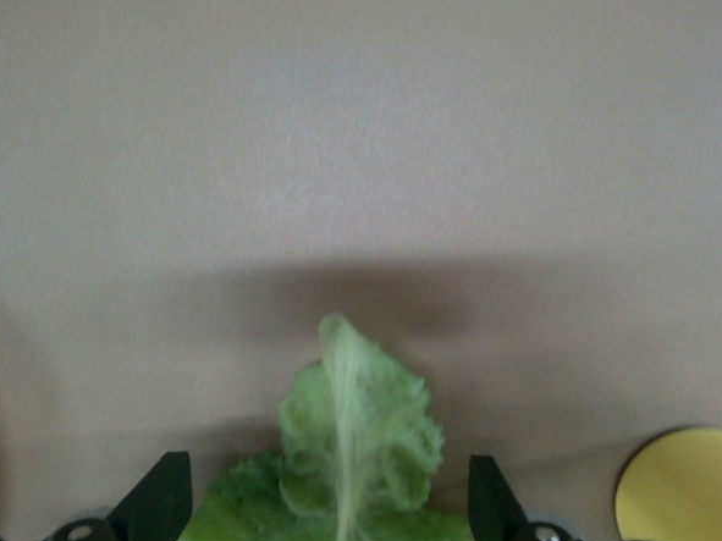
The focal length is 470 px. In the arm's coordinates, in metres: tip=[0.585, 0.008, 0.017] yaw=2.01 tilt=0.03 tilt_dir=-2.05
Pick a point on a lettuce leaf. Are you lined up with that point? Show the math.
Lettuce leaf: pixel (345, 495)
Going straight down, the gripper lands at: (335, 462)
Gap right in the image ≈ 0.003 m
Gap up in the image ≈ -0.012 m
Image right, in the arm's axes = (cos(yaw), sin(yaw)) = (cos(2.01), sin(2.01)) = (-0.425, 0.905)
Image up, in the arm's axes = (-sin(yaw), cos(yaw)) = (-0.905, -0.425)
Move = gap right × image right + gap up × image up = 0.003 × (-0.425, 0.905) + (-0.012) × (-0.905, -0.425) = (0.010, 0.008) m
Goal = tip + move = (0.585, 0.008) + (0.010, 0.008) = (0.595, 0.016) m
Distance to move = √(0.010² + 0.008²) = 0.013 m
Lined up (within 0.02 m)? 0.013 < 0.02, so yes
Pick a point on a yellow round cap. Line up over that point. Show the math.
Yellow round cap: pixel (687, 490)
Going straight down, the gripper lands at: (335, 462)
Gap right in the image ≈ 0.120 m
Gap up in the image ≈ -0.008 m
Image right, in the arm's axes = (cos(yaw), sin(yaw)) = (cos(2.01), sin(2.01)) = (-0.425, 0.905)
Image up, in the arm's axes = (-sin(yaw), cos(yaw)) = (-0.905, -0.425)
Move = gap right × image right + gap up × image up = 0.120 × (-0.425, 0.905) + (-0.008) × (-0.905, -0.425) = (-0.044, 0.112) m
Goal = tip + move = (0.585, 0.008) + (-0.044, 0.112) = (0.541, 0.120) m
Distance to move = √((-0.044)² + 0.112²) = 0.120 m
Lined up to begin with (within 0.02 m)? 0.120 ≥ 0.02, so no
